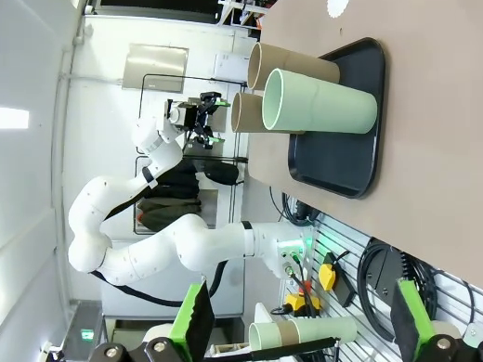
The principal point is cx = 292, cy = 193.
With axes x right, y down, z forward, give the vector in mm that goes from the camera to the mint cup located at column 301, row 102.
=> (12, -123, 434)
